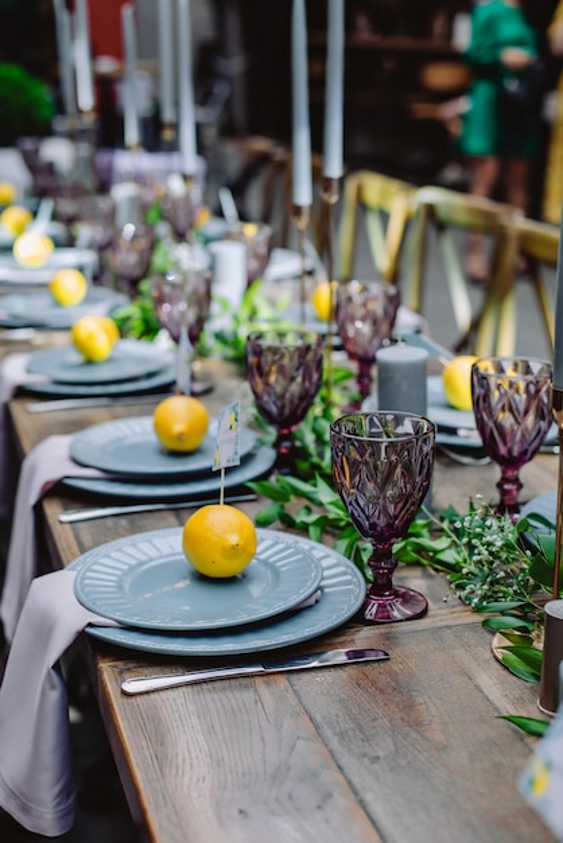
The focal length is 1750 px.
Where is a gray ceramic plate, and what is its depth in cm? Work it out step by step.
Position in the image: (263, 633)
Endpoints: (88, 633), (362, 593)
Size in the image = sqrt((362 - 88)^2 + (633 - 593)^2) = 277 px
Real size ≈ 23.5 cm
Depth = focal length * real size / size in the image = 1750 * 23.5 / 277 = 148.5 cm
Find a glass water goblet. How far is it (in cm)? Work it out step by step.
Position in the image: (384, 494)
Endpoints: (379, 414), (392, 621)
Size in the image = sqrt((392 - 379)^2 + (621 - 414)^2) = 207 px
Real size ≈ 18.0 cm
Depth = focal length * real size / size in the image = 1750 * 18.0 / 207 = 152.2 cm
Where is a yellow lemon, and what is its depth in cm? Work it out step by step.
Position in the image: (220, 540)
Endpoints: (185, 525), (253, 555)
Size in the image = sqrt((253 - 185)^2 + (555 - 525)^2) = 74 px
Real size ≈ 6.6 cm
Depth = focal length * real size / size in the image = 1750 * 6.6 / 74 = 156.1 cm
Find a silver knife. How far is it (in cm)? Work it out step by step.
Position in the image: (251, 668)
Endpoints: (121, 687), (385, 652)
Size in the image = sqrt((385 - 121)^2 + (687 - 652)^2) = 266 px
Real size ≈ 21.8 cm
Depth = focal length * real size / size in the image = 1750 * 21.8 / 266 = 143.4 cm
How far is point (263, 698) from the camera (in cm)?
140.4
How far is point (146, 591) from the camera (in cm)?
155.0
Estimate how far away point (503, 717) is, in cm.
134.6
